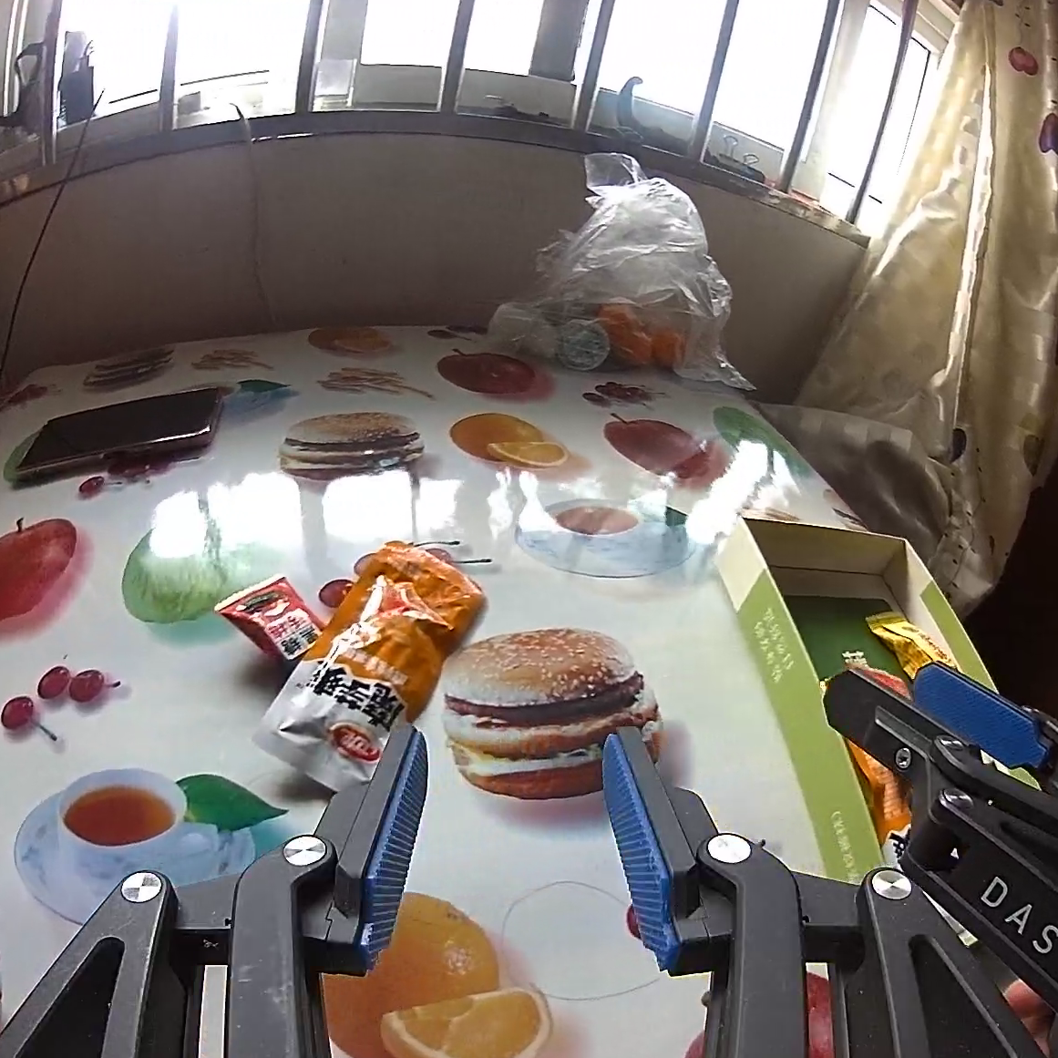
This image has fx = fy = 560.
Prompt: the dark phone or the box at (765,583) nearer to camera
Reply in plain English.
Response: Should be the box.

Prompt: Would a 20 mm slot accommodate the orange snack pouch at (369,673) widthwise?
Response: No.

